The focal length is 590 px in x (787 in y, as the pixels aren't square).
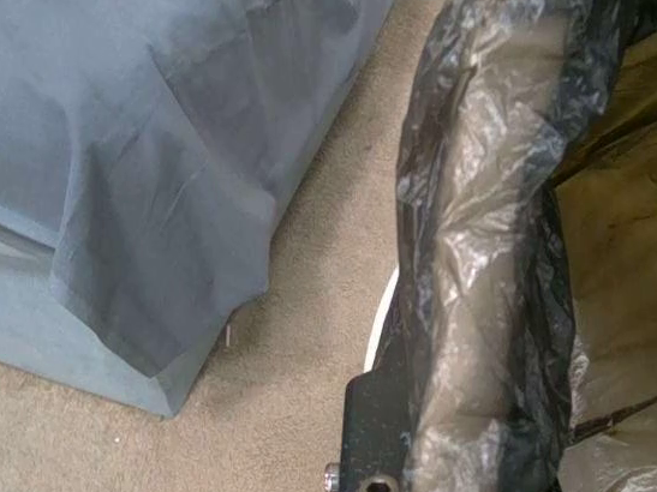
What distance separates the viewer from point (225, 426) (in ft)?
1.97

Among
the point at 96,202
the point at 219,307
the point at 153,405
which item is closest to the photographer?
the point at 96,202

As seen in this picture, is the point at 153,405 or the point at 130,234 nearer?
the point at 130,234

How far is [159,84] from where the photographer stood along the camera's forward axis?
44.8 centimetres

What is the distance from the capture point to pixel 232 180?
1.653 ft

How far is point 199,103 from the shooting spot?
18.99 inches

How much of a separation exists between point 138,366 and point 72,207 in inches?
4.80

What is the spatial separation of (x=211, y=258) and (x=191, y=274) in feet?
0.06

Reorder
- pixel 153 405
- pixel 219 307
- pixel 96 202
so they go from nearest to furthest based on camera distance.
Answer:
1. pixel 96 202
2. pixel 219 307
3. pixel 153 405

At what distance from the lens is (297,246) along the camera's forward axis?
2.425 feet

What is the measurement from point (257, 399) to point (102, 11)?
0.30 metres

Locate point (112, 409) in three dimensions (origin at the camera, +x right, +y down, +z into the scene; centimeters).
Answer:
(-22.7, 13.1, 63.0)

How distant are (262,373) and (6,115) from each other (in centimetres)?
30.5

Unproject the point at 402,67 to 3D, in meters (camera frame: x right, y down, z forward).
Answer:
(0.119, -0.208, 0.936)

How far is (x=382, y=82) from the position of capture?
918 mm

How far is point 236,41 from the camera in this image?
52.6cm

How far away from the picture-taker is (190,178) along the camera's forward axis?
18.15 inches

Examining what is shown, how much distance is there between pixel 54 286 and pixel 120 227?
0.174 ft

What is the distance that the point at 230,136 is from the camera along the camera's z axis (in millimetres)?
516

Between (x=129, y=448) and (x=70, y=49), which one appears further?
(x=129, y=448)

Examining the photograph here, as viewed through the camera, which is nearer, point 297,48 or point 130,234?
point 130,234

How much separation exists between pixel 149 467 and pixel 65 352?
0.12 m

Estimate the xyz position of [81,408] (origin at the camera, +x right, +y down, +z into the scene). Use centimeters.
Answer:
(-26.2, 13.1, 63.8)
